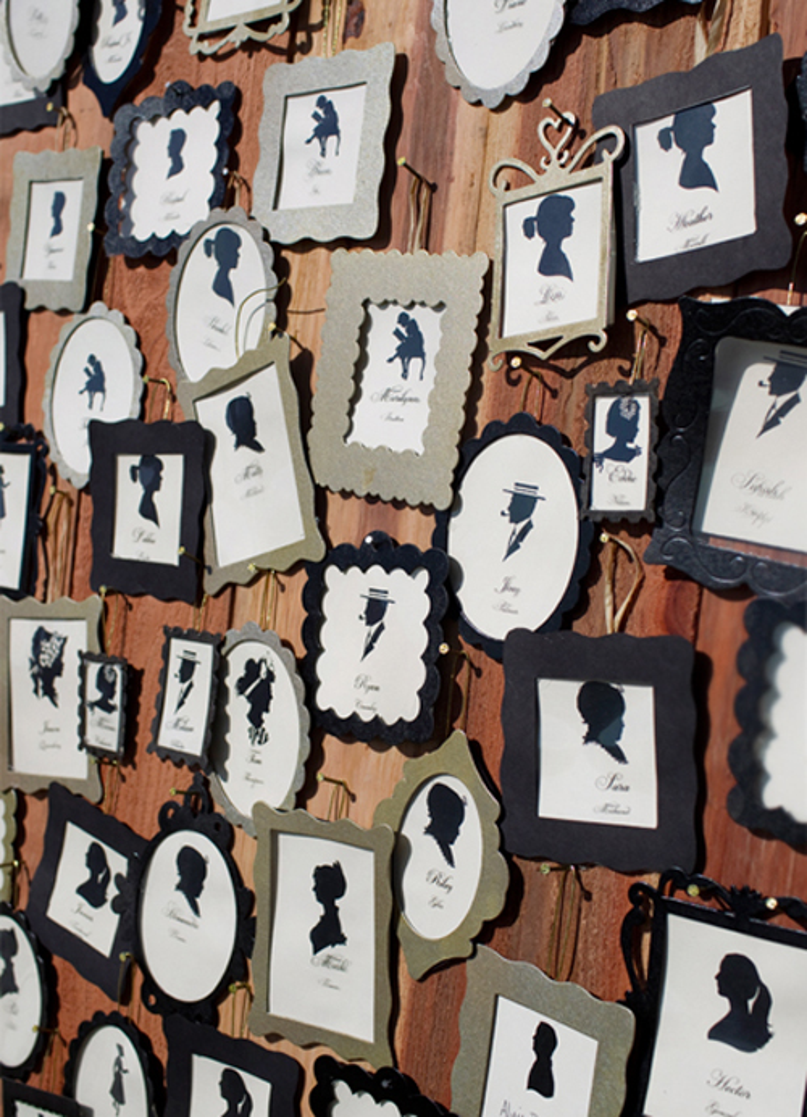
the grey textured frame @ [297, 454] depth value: 0.958m
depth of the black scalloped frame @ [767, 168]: 0.793m
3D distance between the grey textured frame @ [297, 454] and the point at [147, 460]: 0.138m
